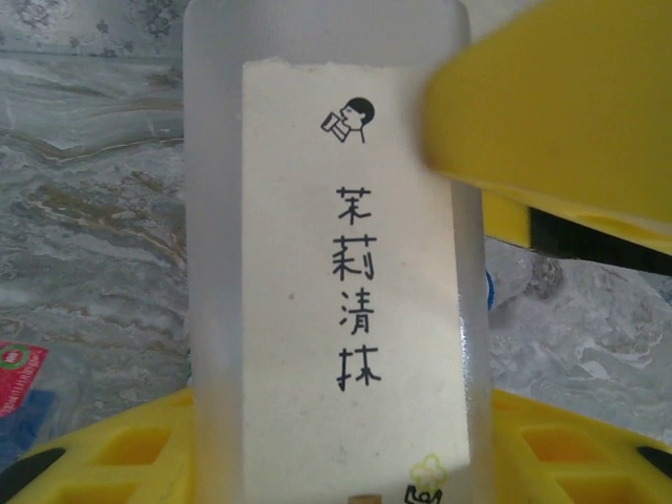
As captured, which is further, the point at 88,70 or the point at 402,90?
the point at 88,70

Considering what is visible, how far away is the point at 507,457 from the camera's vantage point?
0.063 meters

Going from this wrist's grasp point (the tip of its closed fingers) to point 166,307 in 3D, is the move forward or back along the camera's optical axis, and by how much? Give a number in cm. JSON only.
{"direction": "forward", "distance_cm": 19.5}

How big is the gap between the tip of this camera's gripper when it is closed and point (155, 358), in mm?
212

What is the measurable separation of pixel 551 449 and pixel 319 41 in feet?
0.255

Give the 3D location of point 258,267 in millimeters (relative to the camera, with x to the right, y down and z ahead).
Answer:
(-12, 2, 58)

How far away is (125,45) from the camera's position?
1.496 feet

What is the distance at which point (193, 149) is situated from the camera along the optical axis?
0.063 m

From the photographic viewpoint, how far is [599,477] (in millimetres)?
56

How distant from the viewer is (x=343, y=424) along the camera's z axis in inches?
2.18

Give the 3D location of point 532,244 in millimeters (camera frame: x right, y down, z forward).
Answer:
(71, -3, 152)

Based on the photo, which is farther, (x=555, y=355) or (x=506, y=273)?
(x=506, y=273)

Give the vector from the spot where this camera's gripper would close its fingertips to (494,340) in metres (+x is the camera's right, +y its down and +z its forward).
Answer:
(0.141, 0.047, 0.289)

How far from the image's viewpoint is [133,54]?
46.7cm

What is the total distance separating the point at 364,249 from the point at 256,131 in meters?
0.024

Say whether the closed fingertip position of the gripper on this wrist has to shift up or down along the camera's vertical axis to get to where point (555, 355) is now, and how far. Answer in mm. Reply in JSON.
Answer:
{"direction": "down", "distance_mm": 65}

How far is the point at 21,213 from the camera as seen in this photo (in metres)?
0.290

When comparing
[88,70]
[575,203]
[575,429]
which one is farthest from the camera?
[88,70]

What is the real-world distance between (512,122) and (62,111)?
42.2cm

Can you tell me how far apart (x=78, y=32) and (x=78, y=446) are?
49.7 centimetres

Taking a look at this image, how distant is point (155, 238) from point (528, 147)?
1.030 ft

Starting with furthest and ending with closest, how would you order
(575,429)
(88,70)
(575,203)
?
(88,70) > (575,429) > (575,203)

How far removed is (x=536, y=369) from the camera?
0.379 meters

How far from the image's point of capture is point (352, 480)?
54 mm

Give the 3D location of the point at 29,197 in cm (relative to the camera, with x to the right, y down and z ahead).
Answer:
(-22.8, -4.0, 29.9)

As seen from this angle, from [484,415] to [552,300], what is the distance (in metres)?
0.442

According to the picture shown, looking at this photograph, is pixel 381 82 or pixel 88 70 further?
pixel 88 70
